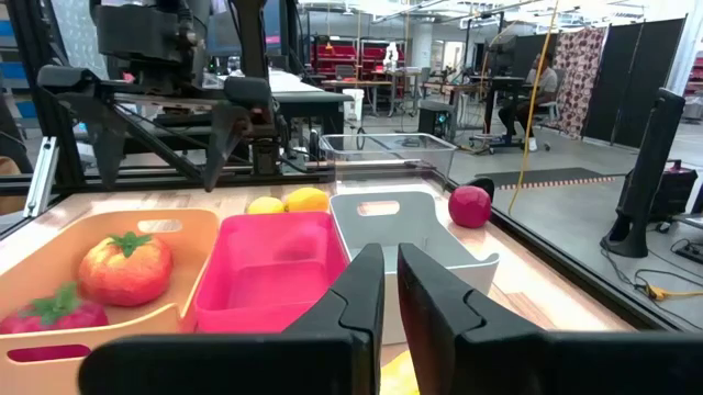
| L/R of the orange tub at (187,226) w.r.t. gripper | Left |
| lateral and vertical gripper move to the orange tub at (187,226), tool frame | 20.2 cm to the left; 11.3 cm down |
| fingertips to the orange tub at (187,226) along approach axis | 26.9 cm |
